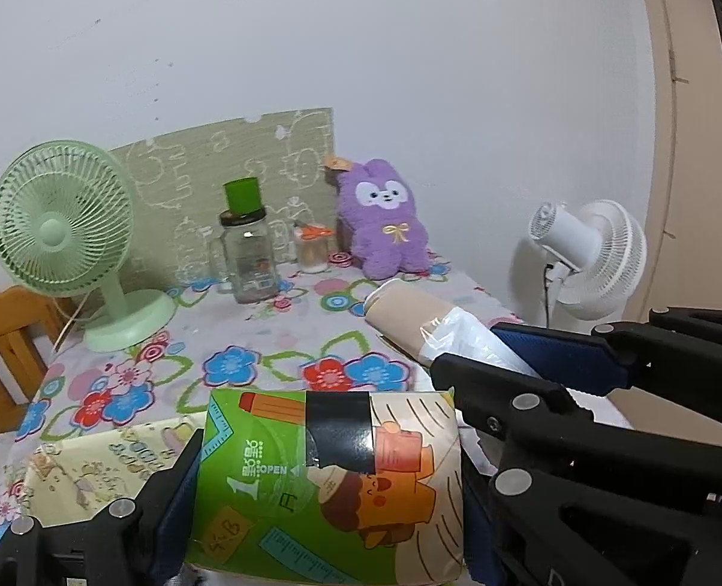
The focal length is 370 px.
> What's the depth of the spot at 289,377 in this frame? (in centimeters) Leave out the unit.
39.9
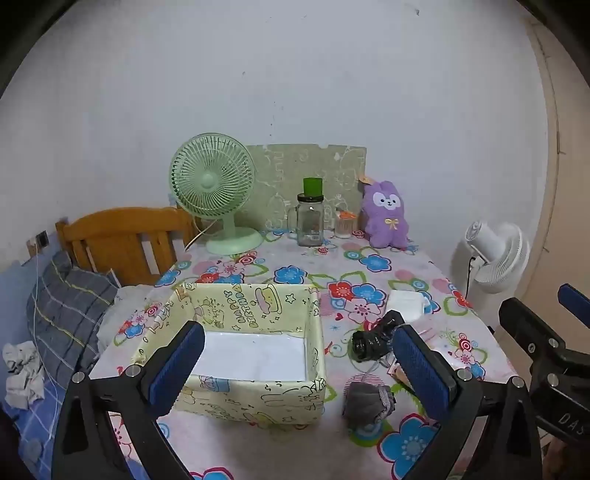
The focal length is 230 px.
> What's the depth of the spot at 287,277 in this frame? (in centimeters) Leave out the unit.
49.9
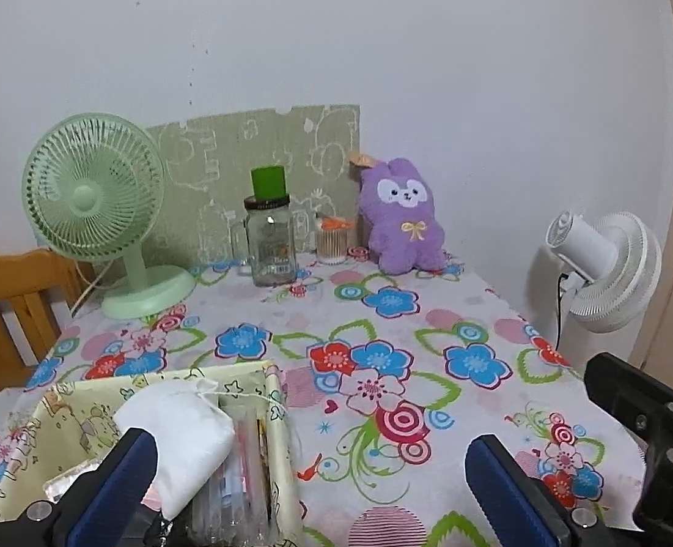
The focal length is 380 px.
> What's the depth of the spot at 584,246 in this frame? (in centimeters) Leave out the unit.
66.0
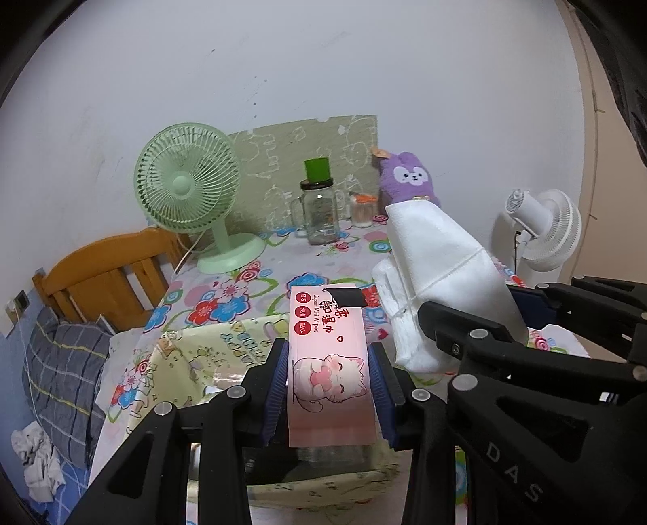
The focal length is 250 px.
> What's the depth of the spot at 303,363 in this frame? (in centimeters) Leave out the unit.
11.4
